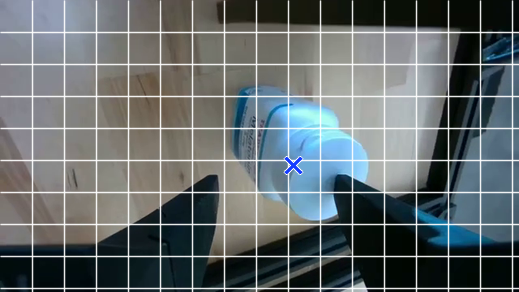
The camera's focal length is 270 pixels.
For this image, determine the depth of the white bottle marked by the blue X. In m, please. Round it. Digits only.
0.10
